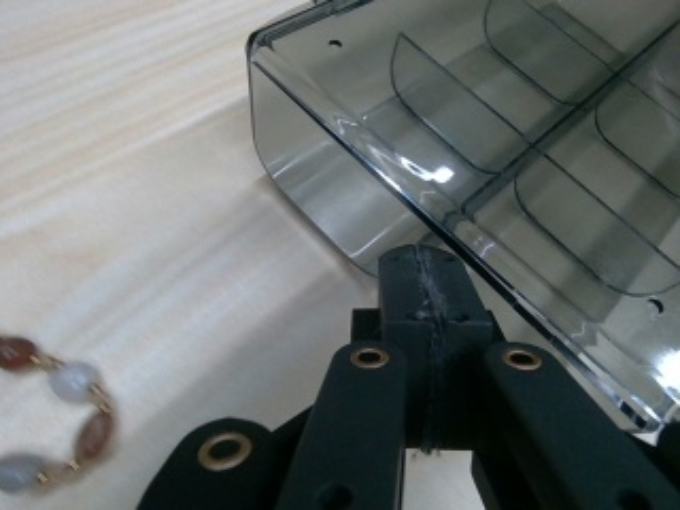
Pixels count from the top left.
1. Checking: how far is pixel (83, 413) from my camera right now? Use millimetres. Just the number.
116
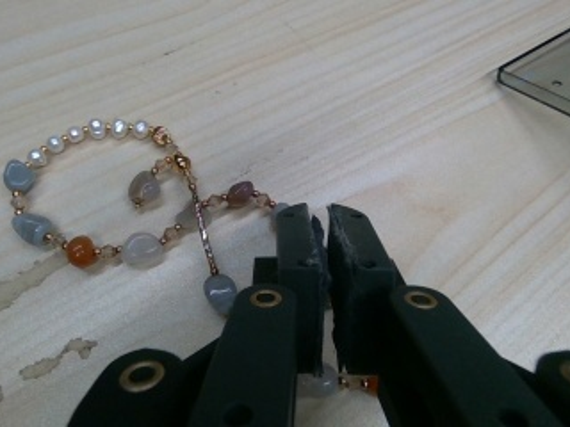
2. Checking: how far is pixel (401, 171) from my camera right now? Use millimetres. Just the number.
130
